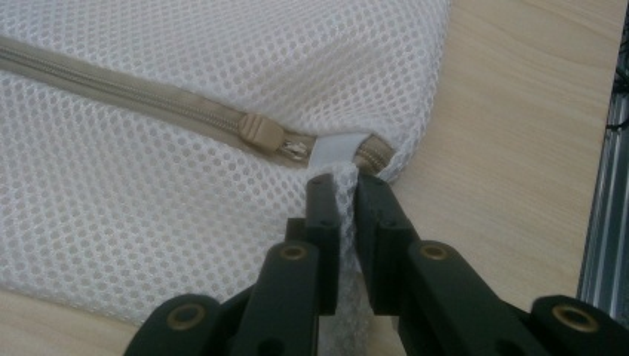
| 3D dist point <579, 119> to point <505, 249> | 2.9 inches |
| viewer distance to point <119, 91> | 4.7 inches |
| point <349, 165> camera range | 4.2 inches |
